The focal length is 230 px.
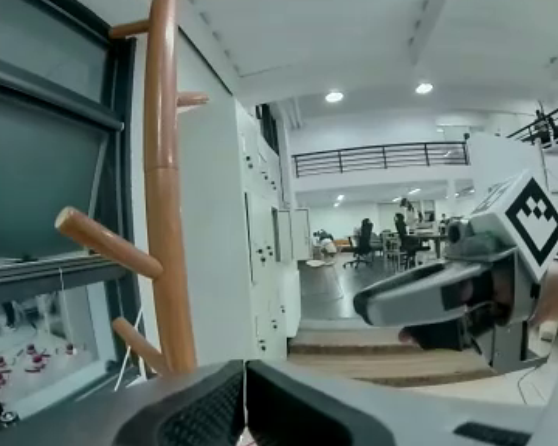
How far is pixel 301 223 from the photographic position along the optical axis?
193.9 cm

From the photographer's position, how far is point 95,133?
41.84 inches

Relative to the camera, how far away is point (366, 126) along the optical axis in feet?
22.348

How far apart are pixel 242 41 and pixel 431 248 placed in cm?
427.1

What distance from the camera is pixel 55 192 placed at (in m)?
0.869

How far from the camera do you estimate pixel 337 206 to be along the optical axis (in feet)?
24.044

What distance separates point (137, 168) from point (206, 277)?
0.756 metres

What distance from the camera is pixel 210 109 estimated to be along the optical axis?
1.104 meters

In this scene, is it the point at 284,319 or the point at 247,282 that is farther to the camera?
the point at 284,319

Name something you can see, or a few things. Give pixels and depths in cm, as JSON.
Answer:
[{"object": "stand", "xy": [163, 161], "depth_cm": 18.5}]

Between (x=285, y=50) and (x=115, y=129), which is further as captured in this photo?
(x=285, y=50)

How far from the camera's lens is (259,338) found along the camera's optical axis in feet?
3.606

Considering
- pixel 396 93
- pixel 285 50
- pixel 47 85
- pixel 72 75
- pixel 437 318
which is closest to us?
pixel 437 318

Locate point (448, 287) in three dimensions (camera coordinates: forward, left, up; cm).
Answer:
(14.9, -12.2, -4.3)

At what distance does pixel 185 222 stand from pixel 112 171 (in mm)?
556

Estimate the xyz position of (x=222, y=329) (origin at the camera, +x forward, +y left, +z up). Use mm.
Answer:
(1048, 267, -521)

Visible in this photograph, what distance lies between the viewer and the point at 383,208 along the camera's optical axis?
709.4cm

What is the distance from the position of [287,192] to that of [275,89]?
428.4 centimetres
